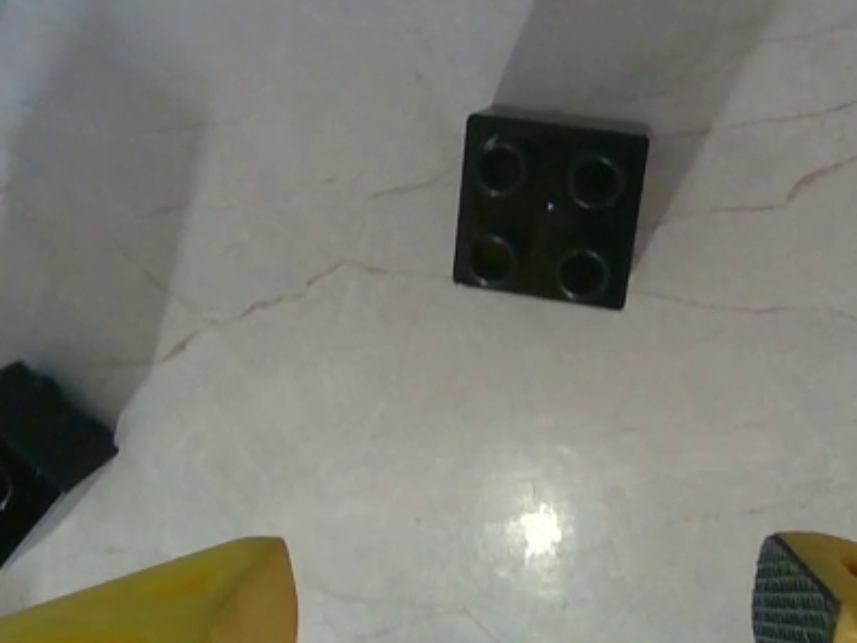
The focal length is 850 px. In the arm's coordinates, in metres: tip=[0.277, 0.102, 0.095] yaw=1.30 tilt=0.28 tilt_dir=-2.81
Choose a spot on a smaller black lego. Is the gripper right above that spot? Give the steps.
Smaller black lego: pixel (1, 464)
Spot straight below the gripper: (589, 342)
Gap right in the picture ≈ -0.124 m
Gap up in the picture ≈ -0.027 m
Picture right, in the arm's axes = (cos(yaw), sin(yaw)) = (cos(1.30), sin(1.30)) = (0.267, 0.964)
Picture up, in the arm's axes = (-sin(yaw), cos(yaw)) = (-0.964, 0.267)
Move = gap right · picture right + gap up · picture up = -0.124 · (0.267, 0.964) + (-0.027) · (-0.964, 0.267) = (-0.007, -0.127) m
New position = tip + move = (0.277, 0.102) + (-0.007, -0.127) = (0.270, -0.025) m
Length of the move = √((-0.007)² + (-0.127)²) = 0.127 m
Lined up (within 0.02 m)? 0.127 ≥ 0.02, so no
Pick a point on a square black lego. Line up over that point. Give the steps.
Square black lego: pixel (555, 206)
Spot straight below the gripper: (589, 342)
Gap right in the picture ≈ -0.003 m
Gap up in the picture ≈ 0.031 m
Picture right, in the arm's axes = (cos(yaw), sin(yaw)) = (cos(1.30), sin(1.30)) = (0.267, 0.964)
Picture up, in the arm's axes = (-sin(yaw), cos(yaw)) = (-0.964, 0.267)
Move = gap right · picture right + gap up · picture up = -0.003 · (0.267, 0.964) + 0.031 · (-0.964, 0.267) = (-0.031, 0.005) m
New position = tip + move = (0.277, 0.102) + (-0.031, 0.005) = (0.246, 0.107) m
Length of the move = √((-0.031)² + 0.005²) = 0.031 m
Lined up before moving (within 0.02 m)? 0.031 ≥ 0.02, so no
